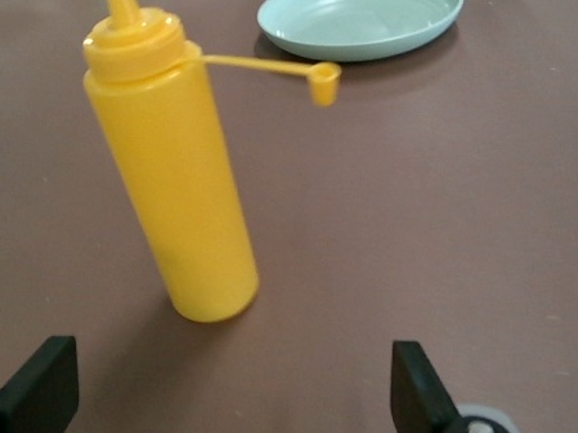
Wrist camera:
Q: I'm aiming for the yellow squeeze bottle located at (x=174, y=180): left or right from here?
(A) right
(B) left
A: B
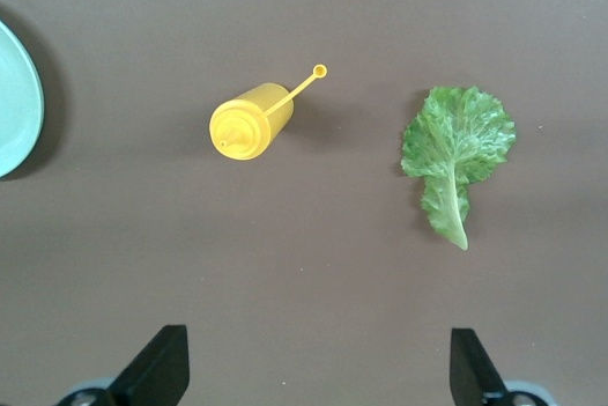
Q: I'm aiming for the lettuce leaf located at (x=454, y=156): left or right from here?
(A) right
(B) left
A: A
